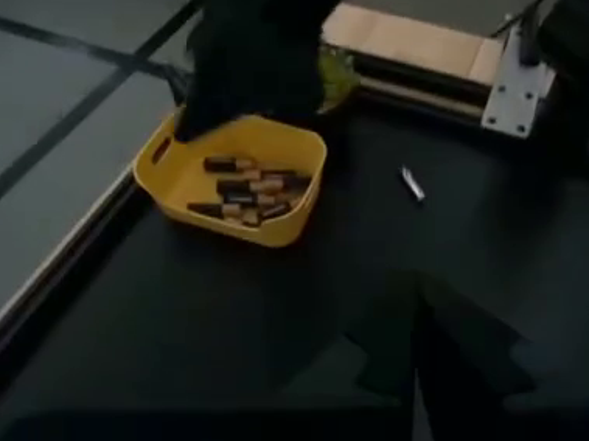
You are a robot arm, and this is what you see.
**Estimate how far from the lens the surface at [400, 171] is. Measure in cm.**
49.1 cm

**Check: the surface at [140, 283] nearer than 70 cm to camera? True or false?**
True

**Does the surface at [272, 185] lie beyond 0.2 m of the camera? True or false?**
True

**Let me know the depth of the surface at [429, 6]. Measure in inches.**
78.5 in

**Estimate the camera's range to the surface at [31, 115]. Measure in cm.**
185.6 cm

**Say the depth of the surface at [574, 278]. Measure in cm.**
40.7 cm

